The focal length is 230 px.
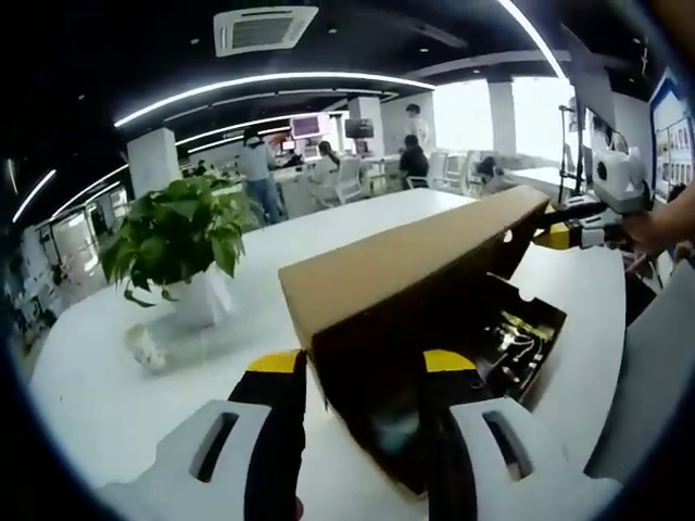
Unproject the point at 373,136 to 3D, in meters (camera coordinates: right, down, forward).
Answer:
(0.275, -2.037, 3.714)

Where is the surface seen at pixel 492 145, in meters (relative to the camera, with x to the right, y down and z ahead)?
(2.987, -2.335, 4.076)

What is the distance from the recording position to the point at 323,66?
352.0 centimetres

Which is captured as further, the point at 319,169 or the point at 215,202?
the point at 319,169

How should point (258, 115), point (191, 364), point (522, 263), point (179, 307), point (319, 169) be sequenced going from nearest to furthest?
point (191, 364), point (179, 307), point (522, 263), point (319, 169), point (258, 115)

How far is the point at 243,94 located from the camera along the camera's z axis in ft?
12.168

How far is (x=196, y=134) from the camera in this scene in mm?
4429

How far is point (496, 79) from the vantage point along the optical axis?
3263 mm

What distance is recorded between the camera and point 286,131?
5673mm

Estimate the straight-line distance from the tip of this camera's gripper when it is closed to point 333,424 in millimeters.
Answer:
194

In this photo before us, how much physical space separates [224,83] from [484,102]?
5.249 m

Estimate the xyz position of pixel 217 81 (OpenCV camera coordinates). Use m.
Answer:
(-2.289, -2.778, 2.467)

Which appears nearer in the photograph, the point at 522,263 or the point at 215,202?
the point at 215,202

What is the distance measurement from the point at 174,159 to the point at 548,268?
5.875 m

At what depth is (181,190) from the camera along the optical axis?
10.72 inches

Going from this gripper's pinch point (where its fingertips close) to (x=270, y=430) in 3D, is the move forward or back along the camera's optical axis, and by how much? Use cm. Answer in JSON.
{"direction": "back", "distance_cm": 7.7}

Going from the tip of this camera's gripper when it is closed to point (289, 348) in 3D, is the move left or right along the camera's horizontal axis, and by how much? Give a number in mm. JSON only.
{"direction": "left", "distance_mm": 111}

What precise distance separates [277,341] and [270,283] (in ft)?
0.672

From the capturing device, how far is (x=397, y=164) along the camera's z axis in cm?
386.9

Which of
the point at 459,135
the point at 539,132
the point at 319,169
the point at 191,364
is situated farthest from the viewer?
the point at 459,135

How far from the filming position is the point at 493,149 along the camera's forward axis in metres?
4.072

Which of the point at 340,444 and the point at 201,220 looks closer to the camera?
the point at 340,444

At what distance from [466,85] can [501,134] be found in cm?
149.3

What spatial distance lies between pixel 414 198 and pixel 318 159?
7.601ft

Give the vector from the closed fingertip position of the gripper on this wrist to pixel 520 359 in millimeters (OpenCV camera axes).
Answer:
(190, 74, 69)

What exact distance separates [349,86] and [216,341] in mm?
6254

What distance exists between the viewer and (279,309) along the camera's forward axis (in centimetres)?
44.4
